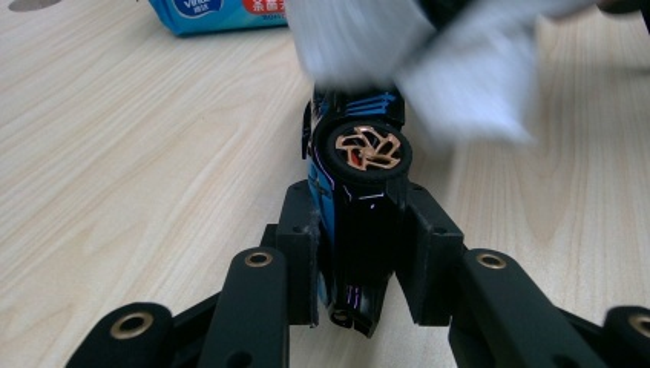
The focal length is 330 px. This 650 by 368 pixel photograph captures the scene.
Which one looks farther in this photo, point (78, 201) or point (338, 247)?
point (78, 201)

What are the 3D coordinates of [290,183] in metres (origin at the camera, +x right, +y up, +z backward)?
(-0.016, 0.000, -0.163)

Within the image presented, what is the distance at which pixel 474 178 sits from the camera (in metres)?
0.161

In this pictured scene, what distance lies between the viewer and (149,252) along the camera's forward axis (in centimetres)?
14.1

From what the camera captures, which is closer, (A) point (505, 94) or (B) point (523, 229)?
(A) point (505, 94)

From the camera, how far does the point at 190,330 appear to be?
0.062m

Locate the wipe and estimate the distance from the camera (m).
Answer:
[430, 46], 0.079 m

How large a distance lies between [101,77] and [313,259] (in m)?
0.236

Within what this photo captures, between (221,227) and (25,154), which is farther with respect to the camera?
(25,154)

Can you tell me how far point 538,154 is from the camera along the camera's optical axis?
0.555 feet

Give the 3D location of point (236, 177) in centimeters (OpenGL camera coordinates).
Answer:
(-4.3, 0.3, -16.7)

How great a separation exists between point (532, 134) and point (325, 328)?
0.490ft

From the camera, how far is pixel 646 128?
0.178 metres

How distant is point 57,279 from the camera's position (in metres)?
0.135

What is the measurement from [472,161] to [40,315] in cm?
19.8

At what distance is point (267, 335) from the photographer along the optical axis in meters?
0.050

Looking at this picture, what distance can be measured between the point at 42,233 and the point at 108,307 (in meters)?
0.056

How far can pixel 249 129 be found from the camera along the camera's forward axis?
0.188 m
